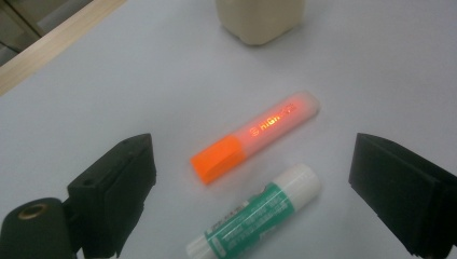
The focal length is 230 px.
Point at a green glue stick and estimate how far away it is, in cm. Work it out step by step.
Position in the image: (234, 234)
Edge pixels: (242, 203), (265, 233)
Size in the image = sqrt((265 - 242)**2 + (233 - 203)**2) = 38 px
Actual size ~ 2.3 cm
Depth = focal length * actual size / size in the image = 230 * 2.3 / 38 = 13.9 cm
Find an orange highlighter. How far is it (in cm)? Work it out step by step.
Position in the image: (291, 112)
Edge pixels: (197, 172), (314, 98)
Size in the image = sqrt((314 - 197)**2 + (172 - 98)**2) = 138 px
Actual size ~ 11.9 cm
Depth = focal length * actual size / size in the image = 230 * 11.9 / 138 = 19.8 cm
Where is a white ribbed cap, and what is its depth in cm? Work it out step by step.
Position in the image: (299, 182)
Edge pixels: (288, 170), (310, 199)
Size in the image = sqrt((310 - 288)**2 + (199 - 170)**2) = 36 px
Actual size ~ 2.5 cm
Depth = focal length * actual size / size in the image = 230 * 2.5 / 36 = 16.0 cm
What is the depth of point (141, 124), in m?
0.227
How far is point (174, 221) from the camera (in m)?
0.177
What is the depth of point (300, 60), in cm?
24.5
